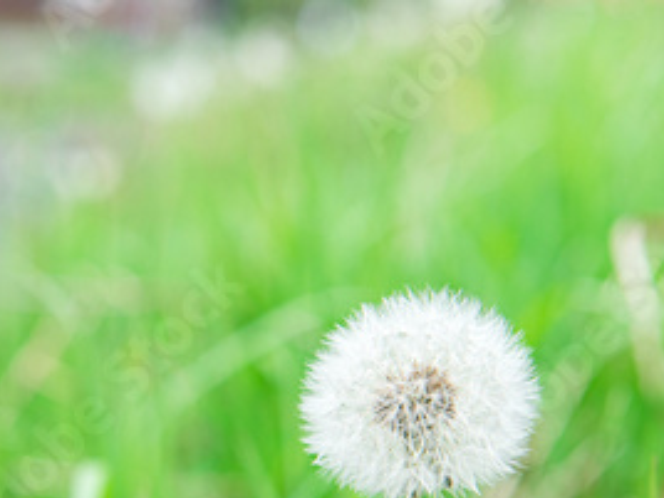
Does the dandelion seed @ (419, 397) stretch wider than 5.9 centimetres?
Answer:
no
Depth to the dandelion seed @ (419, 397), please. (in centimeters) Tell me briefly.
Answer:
Estimated at 34.9 centimetres.
